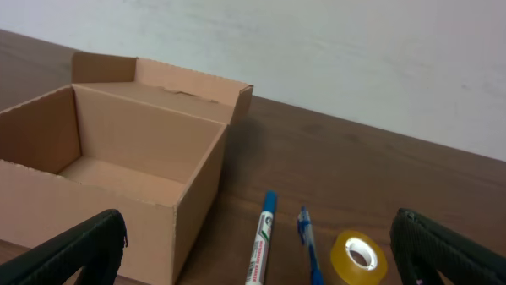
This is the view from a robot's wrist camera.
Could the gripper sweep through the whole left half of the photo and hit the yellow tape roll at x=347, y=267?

No.

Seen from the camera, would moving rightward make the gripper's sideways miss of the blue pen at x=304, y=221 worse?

No.

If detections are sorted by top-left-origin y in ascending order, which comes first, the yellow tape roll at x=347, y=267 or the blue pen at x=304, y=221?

The blue pen.

